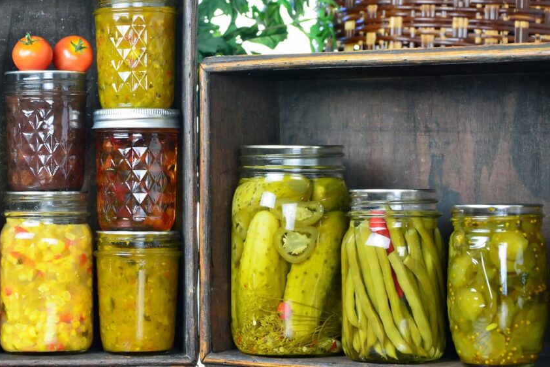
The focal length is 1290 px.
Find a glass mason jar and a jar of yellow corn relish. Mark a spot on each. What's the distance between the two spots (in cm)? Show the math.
Glass mason jar: pixel (289, 250), depth ~ 101.4 cm
Jar of yellow corn relish: pixel (45, 273), depth ~ 103.2 cm
Gap in the image plane ~ 19.5 cm
Depth gap = 103.2 - 101.4 = 1.8 cm
Straight-line distance = sqrt(gap in the image plane**2 + depth gap**2) = sqrt(19.5**2 + 1.8**2) = 19.6 cm
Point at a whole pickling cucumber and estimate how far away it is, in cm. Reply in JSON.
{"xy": [316, 278], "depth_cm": 102.0}
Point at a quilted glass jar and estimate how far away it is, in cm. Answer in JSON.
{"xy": [136, 168], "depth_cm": 105.2}
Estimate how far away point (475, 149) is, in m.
1.108
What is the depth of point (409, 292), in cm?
98.4
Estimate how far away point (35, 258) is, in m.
1.035
